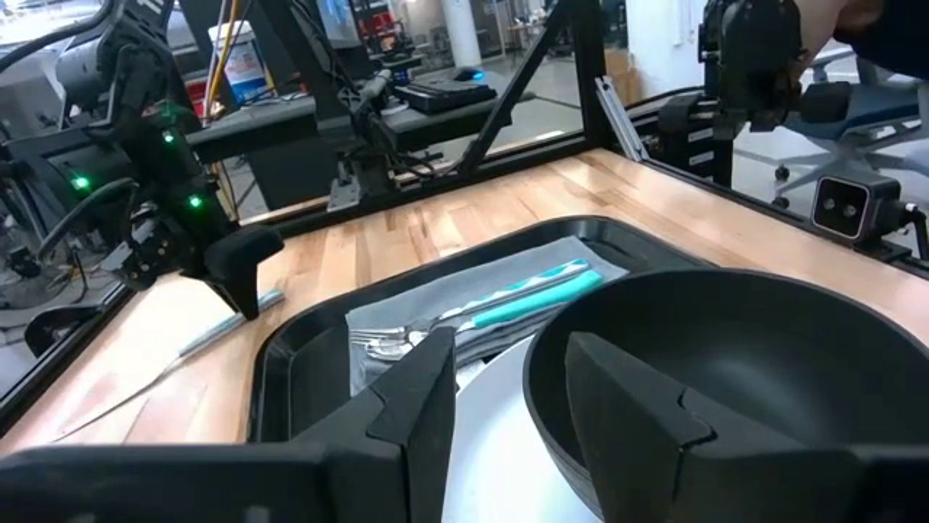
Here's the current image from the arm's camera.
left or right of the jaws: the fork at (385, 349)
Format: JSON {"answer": "left"}
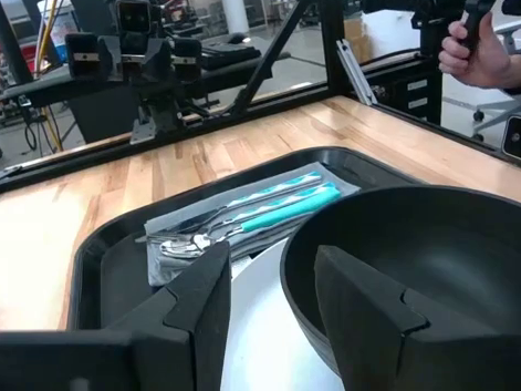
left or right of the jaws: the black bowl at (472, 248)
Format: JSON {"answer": "right"}
